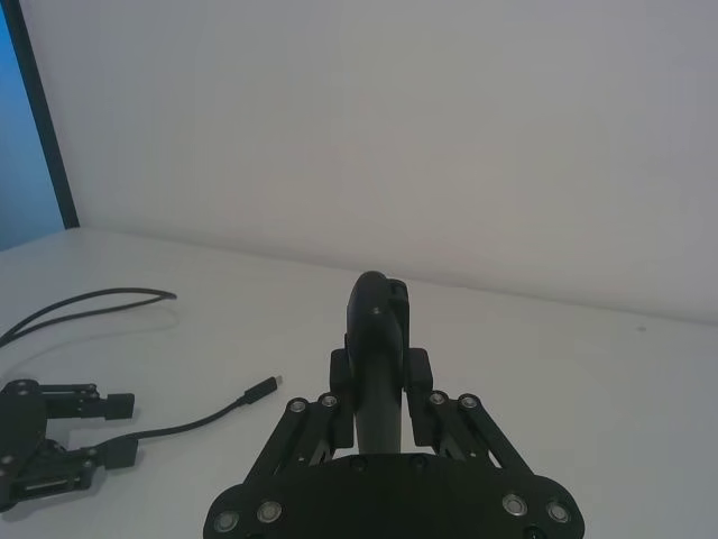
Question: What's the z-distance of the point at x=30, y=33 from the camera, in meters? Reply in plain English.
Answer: Relative to the camera, the point at x=30, y=33 sits at a depth of 0.713 m.

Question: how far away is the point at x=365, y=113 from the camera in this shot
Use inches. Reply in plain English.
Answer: The range from the camera to the point at x=365, y=113 is 23.5 in.

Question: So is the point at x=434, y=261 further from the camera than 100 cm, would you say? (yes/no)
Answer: No

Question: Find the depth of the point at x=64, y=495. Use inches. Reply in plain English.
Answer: The distance between the lens and the point at x=64, y=495 is 12.0 in.

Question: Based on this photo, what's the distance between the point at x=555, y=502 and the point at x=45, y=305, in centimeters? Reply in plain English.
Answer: Between the point at x=555, y=502 and the point at x=45, y=305, the distance is 62.4 cm.

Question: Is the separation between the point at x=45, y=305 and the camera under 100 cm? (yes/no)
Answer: Yes

